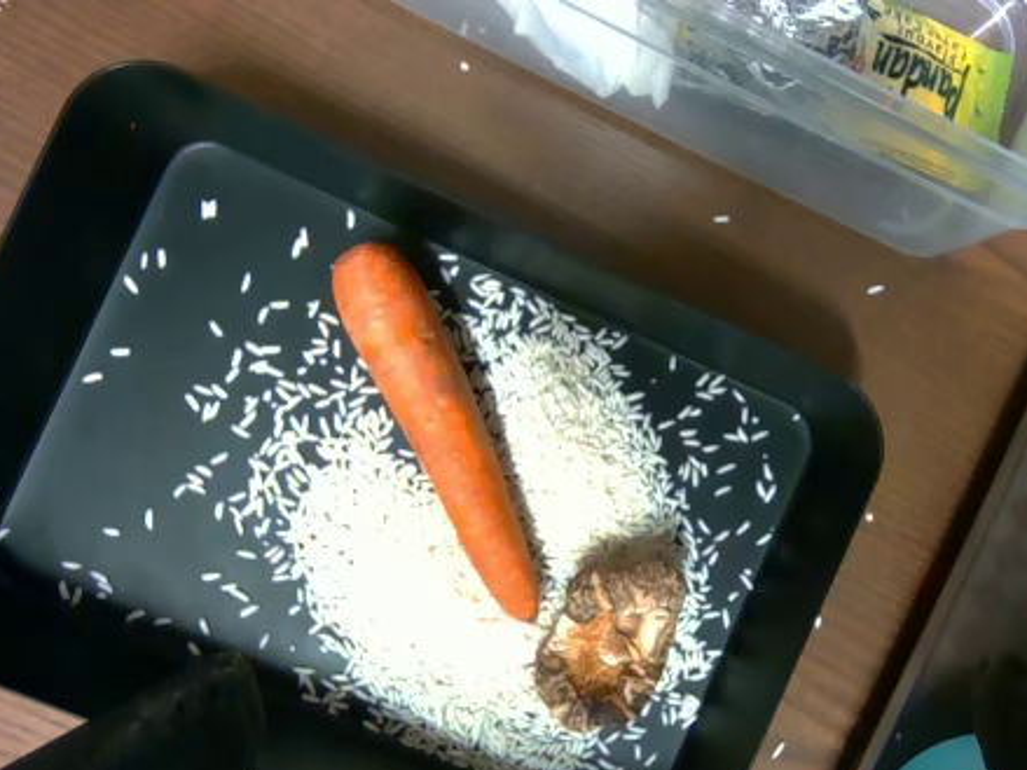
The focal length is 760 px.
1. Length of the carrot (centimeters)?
12.7 centimeters
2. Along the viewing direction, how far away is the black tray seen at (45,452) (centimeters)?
25.6 centimeters
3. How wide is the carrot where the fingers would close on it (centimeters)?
2.3 centimeters
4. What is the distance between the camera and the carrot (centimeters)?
24.0 centimeters
